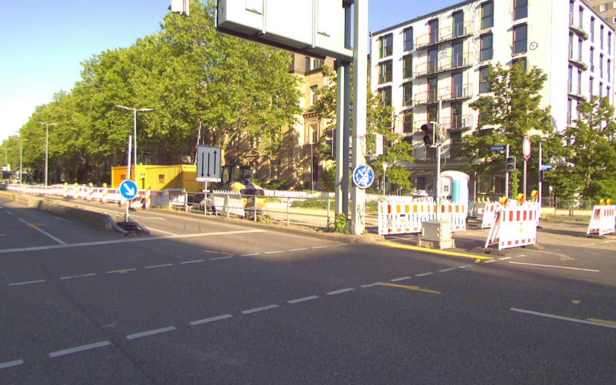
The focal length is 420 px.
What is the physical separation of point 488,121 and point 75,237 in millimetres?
34948

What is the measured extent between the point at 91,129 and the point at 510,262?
204 feet

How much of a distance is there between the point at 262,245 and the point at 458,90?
38611 millimetres

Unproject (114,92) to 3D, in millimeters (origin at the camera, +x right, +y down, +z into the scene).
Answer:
(-25696, -12730, 54657)

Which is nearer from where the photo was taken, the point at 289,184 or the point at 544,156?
the point at 544,156

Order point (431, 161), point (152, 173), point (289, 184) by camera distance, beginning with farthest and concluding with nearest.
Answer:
point (289, 184) → point (431, 161) → point (152, 173)

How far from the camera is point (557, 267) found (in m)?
8.03

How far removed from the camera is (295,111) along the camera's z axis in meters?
42.2

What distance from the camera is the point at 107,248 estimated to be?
961cm

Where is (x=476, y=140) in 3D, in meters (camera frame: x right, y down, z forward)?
(12.60, -3.76, 31.71)

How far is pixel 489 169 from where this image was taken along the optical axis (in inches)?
1470

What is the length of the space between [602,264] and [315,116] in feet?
134

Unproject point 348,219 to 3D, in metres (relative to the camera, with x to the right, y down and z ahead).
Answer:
(1.14, 0.74, 12.01)

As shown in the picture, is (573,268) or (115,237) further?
(115,237)

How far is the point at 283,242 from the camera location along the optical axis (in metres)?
10.9

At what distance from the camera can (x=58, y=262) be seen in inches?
313

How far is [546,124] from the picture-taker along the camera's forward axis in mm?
31189

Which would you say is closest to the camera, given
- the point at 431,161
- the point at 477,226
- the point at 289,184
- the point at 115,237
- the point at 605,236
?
the point at 115,237

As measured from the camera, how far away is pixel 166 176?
83.5 ft

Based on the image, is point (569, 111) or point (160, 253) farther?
point (569, 111)

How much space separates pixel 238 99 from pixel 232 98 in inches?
25.2

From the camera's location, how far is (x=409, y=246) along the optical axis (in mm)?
10315

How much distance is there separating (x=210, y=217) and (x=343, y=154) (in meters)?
7.41
